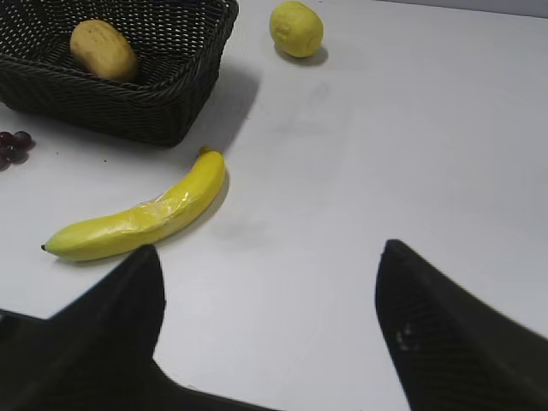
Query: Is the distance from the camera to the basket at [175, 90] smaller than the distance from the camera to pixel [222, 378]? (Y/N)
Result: N.
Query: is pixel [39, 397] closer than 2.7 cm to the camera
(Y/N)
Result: N.
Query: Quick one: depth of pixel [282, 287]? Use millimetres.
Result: 361 mm.
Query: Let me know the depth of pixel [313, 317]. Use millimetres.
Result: 344 mm.
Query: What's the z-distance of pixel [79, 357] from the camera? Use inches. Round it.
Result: 3 in.
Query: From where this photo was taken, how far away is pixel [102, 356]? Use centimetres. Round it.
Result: 8 cm.
